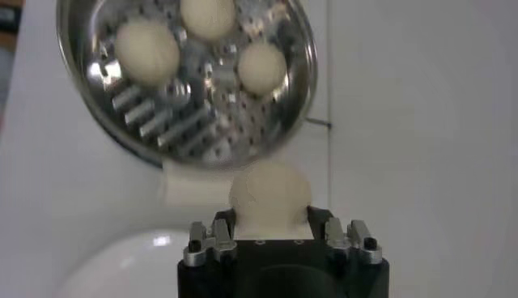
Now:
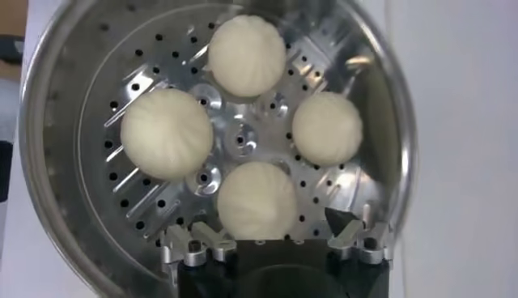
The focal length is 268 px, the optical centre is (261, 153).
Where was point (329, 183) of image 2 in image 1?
[262, 109]
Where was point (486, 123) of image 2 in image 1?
[384, 91]
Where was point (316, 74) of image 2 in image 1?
[259, 32]
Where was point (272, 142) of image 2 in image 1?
[224, 74]
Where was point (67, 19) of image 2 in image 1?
out of view
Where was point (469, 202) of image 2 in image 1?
[370, 147]
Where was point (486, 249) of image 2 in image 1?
[379, 180]
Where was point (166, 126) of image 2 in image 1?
[149, 39]
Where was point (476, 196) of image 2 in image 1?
[375, 143]
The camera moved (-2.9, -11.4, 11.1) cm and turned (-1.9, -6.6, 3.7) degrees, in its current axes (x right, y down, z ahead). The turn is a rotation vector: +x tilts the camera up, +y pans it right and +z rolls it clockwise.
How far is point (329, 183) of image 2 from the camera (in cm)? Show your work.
Match in image 1: (262, 109)
Lens distortion: small
Corrected for the turn = (262, 109) rotated by (1.9, 6.6, -3.7) degrees = (290, 99)
Disparity in y = 99 - 183 = -84 px
Pixels from centre = 99 - 153 = -54 px
Depth = (focal length * move down - pixels from centre * move ahead) / disparity = (268 * (-11.4) - (-54) * 11.1) / (-84) = (-3055.2 - (-599.4)) / (-84) = -2455.8 / (-84) = 29.2 cm
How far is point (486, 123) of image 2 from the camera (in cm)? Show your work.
Match in image 1: (384, 91)
Lens distortion: small
Corrected for the turn = (384, 91) rotated by (1.9, 6.6, -3.7) degrees = (420, 68)
Disparity in x = 420 - 486 = -66 px
Pixels from centre = 420 - 261 = 159 px
Depth = (focal length * move right - pixels from centre * move ahead) / disparity = (268 * (-2.9) - 159 * 11.1) / (-66) = (-777.2 - 1764.9) / (-66) = -2542.1 / (-66) = 38.5 cm
